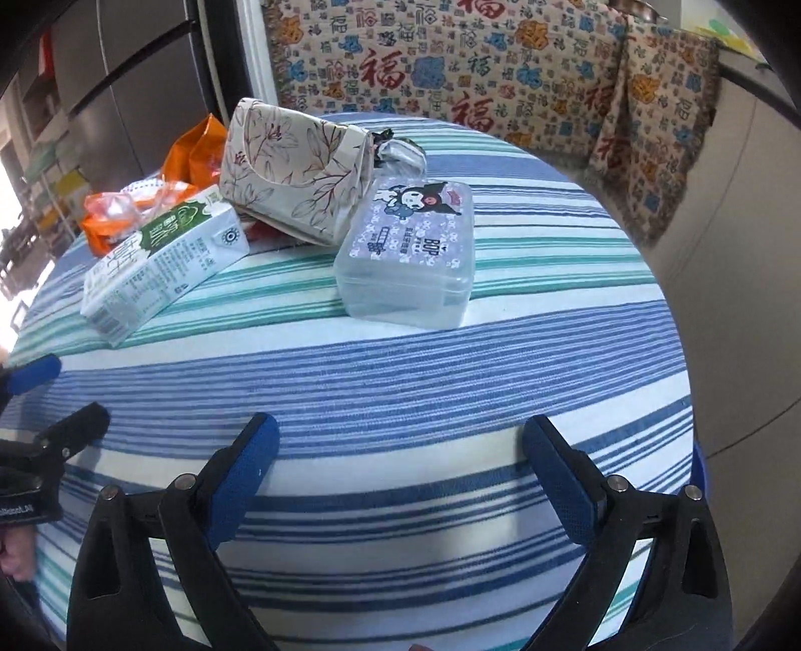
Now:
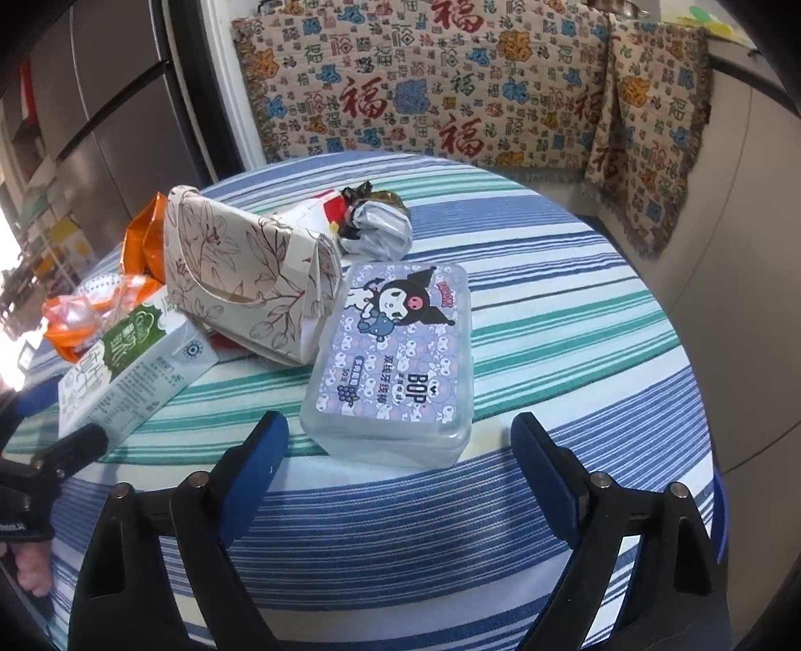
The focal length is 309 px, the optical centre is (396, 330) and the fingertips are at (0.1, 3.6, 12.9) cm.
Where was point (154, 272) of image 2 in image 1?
[196, 181]
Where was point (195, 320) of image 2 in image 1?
[238, 210]
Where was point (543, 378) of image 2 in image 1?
[532, 278]
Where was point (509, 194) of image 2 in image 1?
[513, 155]
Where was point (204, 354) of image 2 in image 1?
[239, 243]
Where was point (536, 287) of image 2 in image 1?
[530, 219]
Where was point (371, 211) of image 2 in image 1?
[394, 146]
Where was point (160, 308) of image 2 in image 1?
[204, 202]
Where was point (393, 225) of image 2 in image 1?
[412, 158]
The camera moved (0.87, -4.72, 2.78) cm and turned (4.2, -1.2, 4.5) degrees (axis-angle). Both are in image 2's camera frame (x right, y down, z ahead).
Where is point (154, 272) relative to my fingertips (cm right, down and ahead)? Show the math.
In image 1: (196, 181)
Lens distortion: too large to triangulate
Depth ≈ 15.7 cm
Right of the camera ≈ -16.2 cm
Down from the camera ≈ -3.9 cm
Offset = (right, down, depth) - fingertips = (-16.2, -3.9, 15.7) - (0.1, 3.6, 12.9) = (-16.3, -7.5, 2.8) cm
If I closed now, would that point be between the fingertips? no
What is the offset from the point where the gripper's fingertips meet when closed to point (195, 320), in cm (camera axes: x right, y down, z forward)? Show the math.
In image 1: (238, 210)
Lens distortion: too large to triangulate
Depth ≈ 13.7 cm
Right of the camera ≈ -10.5 cm
Down from the camera ≈ -0.6 cm
Offset = (right, down, depth) - fingertips = (-10.5, -0.6, 13.7) - (0.1, 3.6, 12.9) = (-10.6, -4.2, 0.8) cm
If I closed now, would that point be between the fingertips? no
